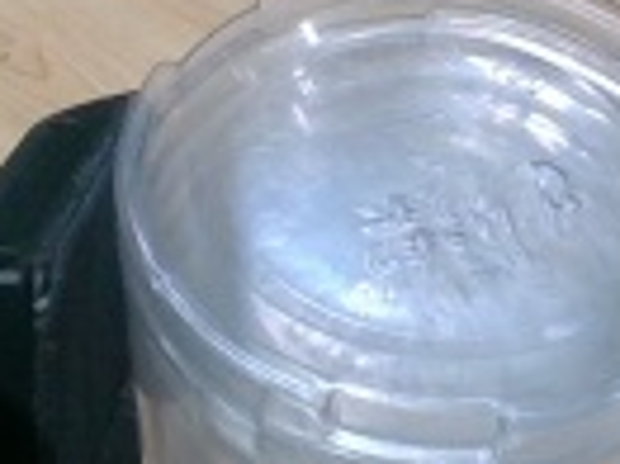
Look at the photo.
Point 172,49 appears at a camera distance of thirty-eight centimetres.
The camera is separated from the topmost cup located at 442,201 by nine centimetres.
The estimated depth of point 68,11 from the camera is forty centimetres.
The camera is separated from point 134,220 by nine centimetres.
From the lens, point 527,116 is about nine centimetres away.
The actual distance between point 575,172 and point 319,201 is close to two centimetres.
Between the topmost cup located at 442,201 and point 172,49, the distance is thirty-one centimetres.
